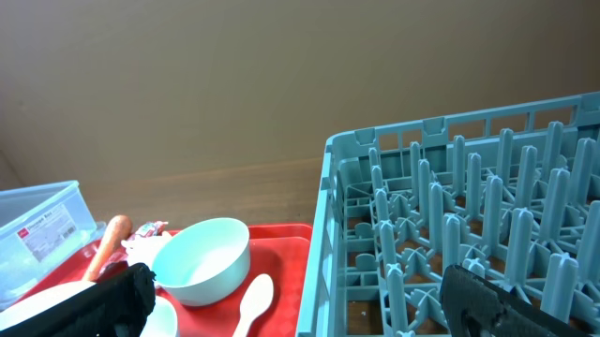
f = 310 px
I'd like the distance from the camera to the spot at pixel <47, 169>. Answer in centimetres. 82.1 centimetres.
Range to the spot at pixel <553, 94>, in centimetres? 52.7 centimetres.
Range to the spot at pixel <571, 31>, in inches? 19.0 inches.
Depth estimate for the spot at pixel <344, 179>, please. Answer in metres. 0.463 metres.
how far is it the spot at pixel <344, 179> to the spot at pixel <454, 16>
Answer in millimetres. 332 millimetres.
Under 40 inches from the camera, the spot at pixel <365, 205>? Yes.
